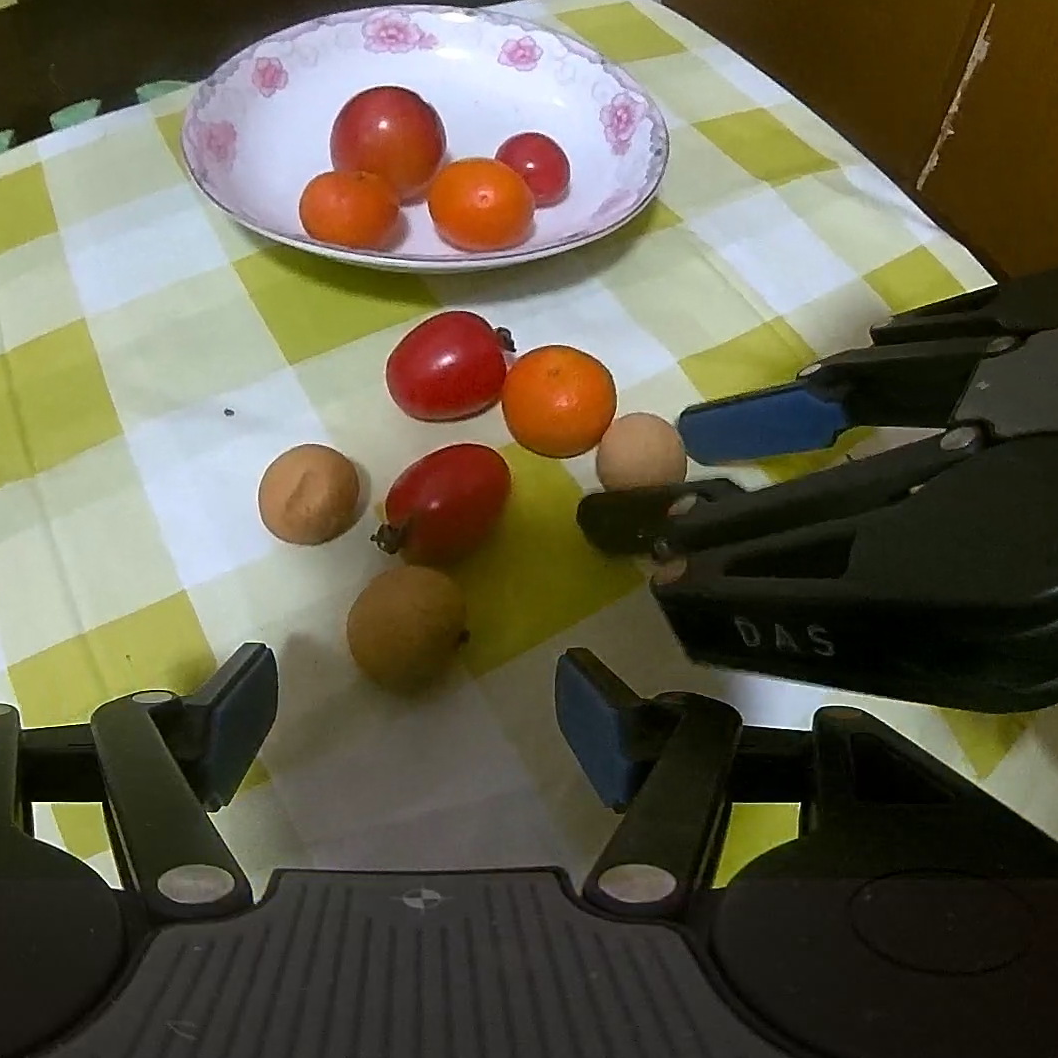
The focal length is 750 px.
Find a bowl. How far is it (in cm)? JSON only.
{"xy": [498, 74], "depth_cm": 30.3}
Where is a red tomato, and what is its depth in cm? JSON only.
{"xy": [448, 498], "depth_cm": 18.9}
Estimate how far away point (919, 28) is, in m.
0.514
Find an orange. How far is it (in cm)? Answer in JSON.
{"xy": [559, 395], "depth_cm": 20.4}
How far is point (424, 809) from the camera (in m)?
0.167
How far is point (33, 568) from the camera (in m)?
0.193
